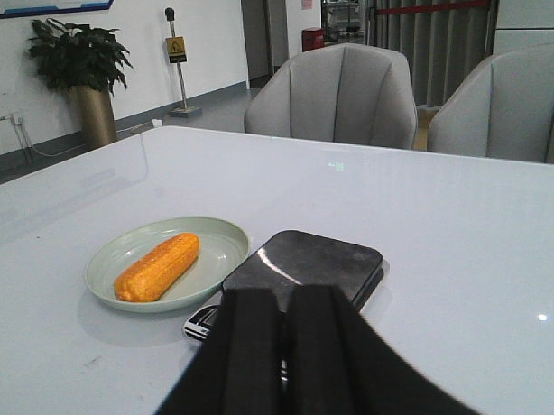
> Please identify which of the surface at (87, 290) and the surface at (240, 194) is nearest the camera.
The surface at (87, 290)
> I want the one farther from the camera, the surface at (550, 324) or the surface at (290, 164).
The surface at (290, 164)
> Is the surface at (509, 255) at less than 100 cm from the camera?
Yep
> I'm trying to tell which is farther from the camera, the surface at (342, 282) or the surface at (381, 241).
The surface at (381, 241)
